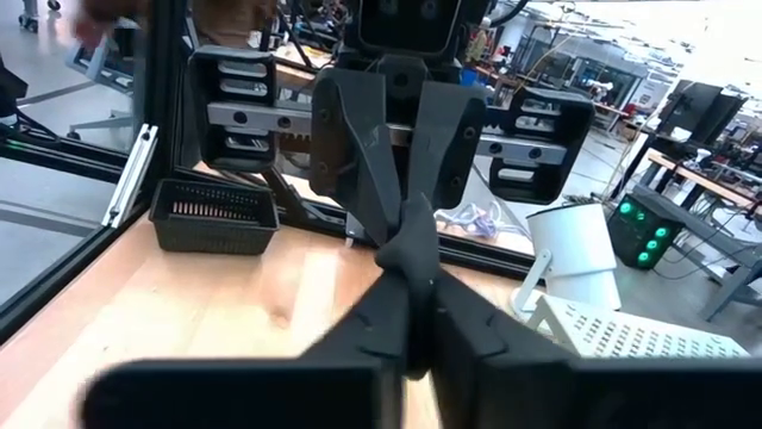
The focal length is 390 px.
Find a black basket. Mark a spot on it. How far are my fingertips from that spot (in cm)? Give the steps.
Where the fingertips would meet: pixel (416, 278), depth ≈ 10.9 cm
Black basket: pixel (236, 207), depth ≈ 59.4 cm
Ahead = object depth - fingertip depth = 59.4 - 10.9 = 48.5 cm
Right of the fingertips ≈ -23.0 cm
Down from the fingertips ≈ -2.6 cm
Total distance = sqrt(ahead^2 + right^2 + down^2) = sqrt(48.5^2 + (-23.0)^2 + (-2.6)^2) = 53.7 cm
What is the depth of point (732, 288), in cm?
268.8
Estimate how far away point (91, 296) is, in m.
0.401
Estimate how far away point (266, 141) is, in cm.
19.6
